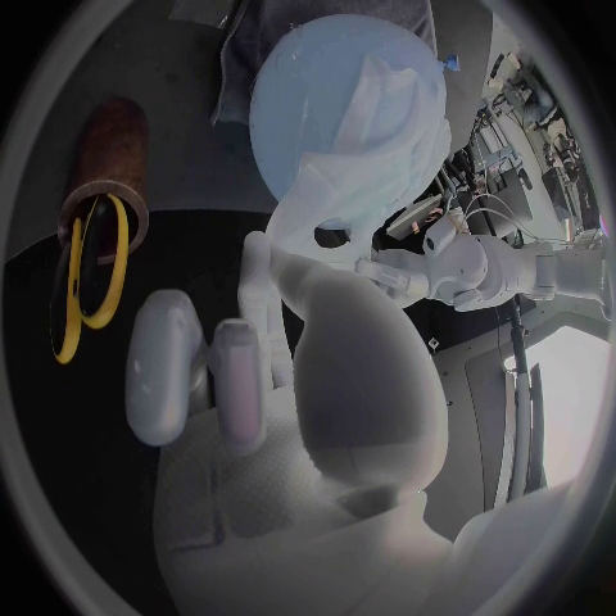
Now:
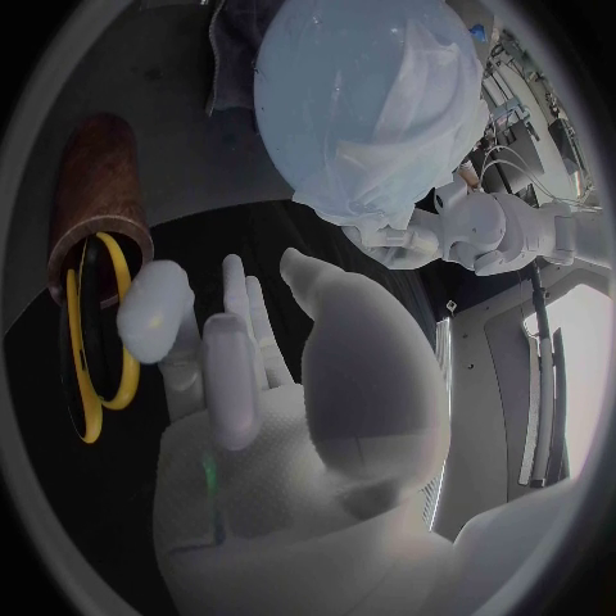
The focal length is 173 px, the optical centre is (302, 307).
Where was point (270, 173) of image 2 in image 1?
[261, 187]
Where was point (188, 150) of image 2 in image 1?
[191, 151]
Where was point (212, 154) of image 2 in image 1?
[211, 159]
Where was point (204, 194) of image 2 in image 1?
[200, 193]
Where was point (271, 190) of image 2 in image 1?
[260, 202]
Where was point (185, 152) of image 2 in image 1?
[189, 151]
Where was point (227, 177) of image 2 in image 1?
[222, 182]
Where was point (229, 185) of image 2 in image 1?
[223, 190]
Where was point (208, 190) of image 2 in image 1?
[204, 190]
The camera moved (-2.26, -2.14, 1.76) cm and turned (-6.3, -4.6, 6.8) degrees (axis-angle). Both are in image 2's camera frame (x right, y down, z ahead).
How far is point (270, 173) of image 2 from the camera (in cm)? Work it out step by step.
In image 1: (261, 187)
Lens distortion: too large to triangulate
Depth by eye ≈ 26.5 cm
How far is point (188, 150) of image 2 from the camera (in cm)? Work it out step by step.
In image 1: (191, 151)
Lens distortion: too large to triangulate
Depth by eye ≈ 14.0 cm
